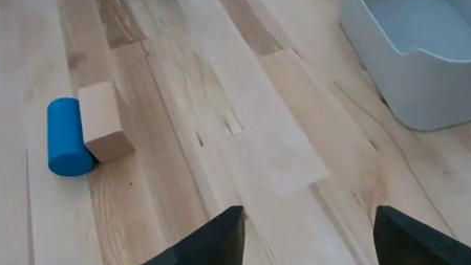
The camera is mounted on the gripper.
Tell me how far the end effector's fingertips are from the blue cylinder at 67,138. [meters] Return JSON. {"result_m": 0.229}
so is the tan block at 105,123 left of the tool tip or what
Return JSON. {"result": true}
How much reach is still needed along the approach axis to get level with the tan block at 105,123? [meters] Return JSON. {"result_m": 0.160}
